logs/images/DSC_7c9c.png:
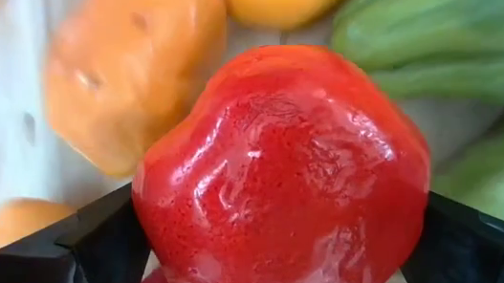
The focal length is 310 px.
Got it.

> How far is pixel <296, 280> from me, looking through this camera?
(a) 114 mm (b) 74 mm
b
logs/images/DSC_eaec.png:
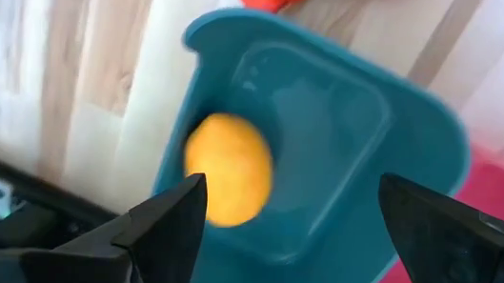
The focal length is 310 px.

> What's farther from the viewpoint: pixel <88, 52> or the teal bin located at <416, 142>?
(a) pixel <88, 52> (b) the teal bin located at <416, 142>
a
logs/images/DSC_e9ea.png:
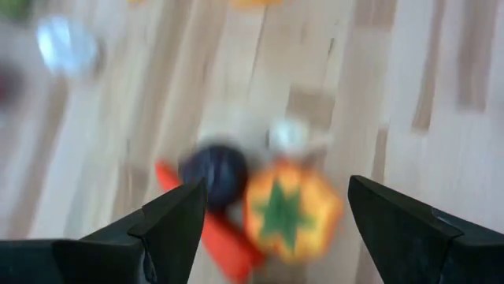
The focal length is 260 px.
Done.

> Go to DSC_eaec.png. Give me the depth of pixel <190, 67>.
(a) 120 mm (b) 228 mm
b
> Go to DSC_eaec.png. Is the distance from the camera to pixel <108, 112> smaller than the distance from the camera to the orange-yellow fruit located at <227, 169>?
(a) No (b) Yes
a
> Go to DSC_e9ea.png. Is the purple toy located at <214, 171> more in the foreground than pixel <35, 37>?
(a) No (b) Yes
b
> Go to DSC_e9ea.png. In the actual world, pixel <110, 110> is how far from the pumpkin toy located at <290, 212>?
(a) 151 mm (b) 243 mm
b
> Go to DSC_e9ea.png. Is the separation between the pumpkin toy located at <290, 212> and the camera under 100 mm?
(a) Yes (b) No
b
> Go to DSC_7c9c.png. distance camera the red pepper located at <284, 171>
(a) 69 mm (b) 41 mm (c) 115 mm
a
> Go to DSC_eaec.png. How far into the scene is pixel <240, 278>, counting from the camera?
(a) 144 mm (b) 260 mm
b
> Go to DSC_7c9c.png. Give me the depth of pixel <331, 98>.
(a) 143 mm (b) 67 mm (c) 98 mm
b
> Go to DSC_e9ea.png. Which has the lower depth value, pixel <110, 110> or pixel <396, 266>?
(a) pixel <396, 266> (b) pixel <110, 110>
a
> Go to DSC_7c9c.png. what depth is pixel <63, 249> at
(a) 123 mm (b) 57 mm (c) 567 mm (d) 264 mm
b
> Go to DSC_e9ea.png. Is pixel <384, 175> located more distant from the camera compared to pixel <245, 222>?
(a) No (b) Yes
b
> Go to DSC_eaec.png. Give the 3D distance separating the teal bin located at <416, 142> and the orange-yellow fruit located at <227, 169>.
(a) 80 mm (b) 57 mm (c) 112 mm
c
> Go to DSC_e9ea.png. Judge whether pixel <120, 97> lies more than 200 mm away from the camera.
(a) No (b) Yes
b
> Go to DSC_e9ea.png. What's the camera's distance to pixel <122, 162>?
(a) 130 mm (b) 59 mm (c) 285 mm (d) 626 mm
c
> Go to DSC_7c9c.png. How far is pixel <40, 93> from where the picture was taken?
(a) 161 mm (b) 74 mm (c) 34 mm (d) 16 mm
a
